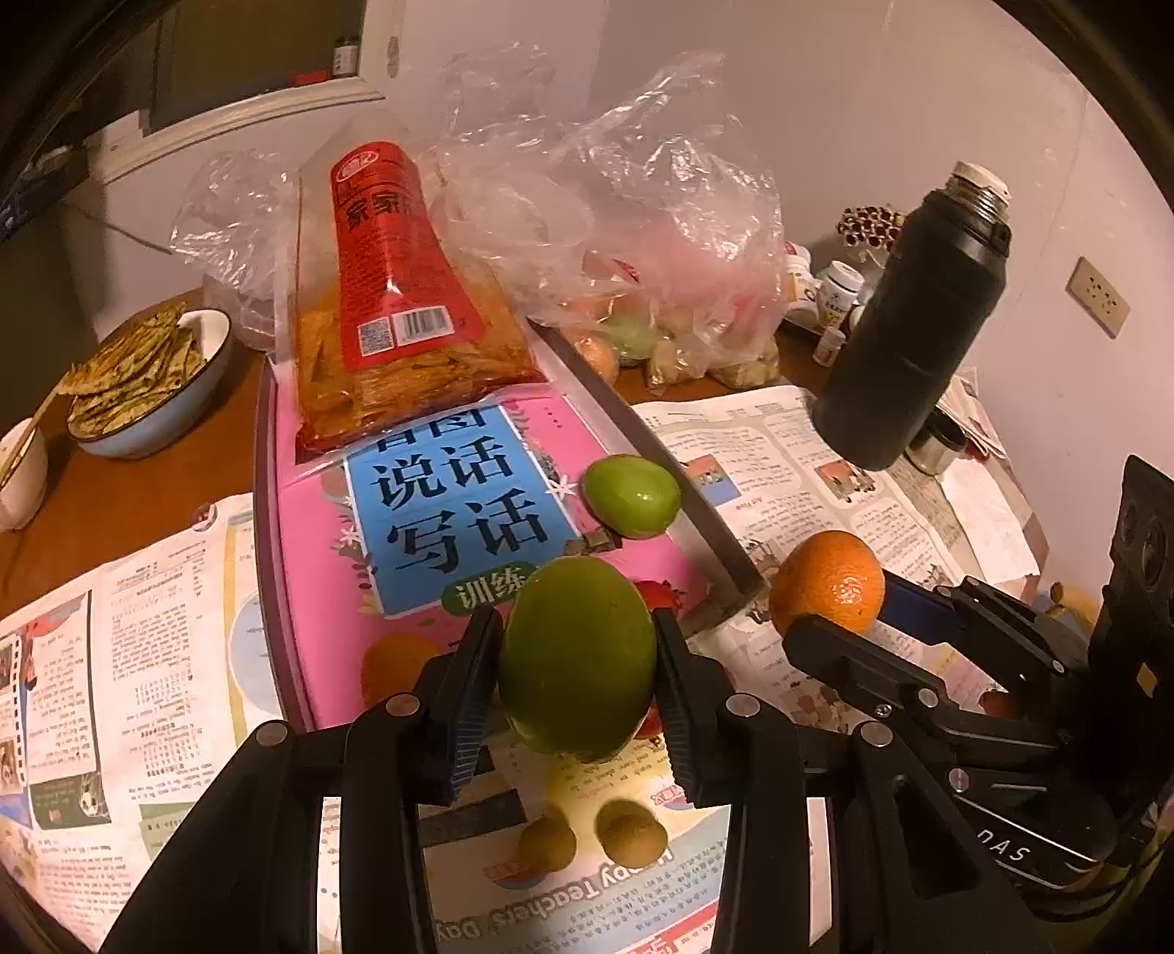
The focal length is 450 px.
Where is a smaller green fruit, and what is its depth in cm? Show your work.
Location: (632, 496)
Edge pixels: (589, 465), (669, 526)
Size in the image = sqrt((669 - 589)^2 + (526 - 465)^2) = 101 px
Real size: about 5.4 cm
Depth = focal length * real size / size in the image = 450 * 5.4 / 101 = 24.1 cm
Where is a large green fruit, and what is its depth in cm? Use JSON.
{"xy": [578, 657], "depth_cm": 9.3}
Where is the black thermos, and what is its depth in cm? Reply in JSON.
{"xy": [910, 331], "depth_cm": 26.0}
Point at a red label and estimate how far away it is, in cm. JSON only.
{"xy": [397, 309], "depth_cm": 24.1}
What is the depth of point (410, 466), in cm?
26.2
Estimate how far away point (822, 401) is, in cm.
36.9
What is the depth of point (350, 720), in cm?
16.3
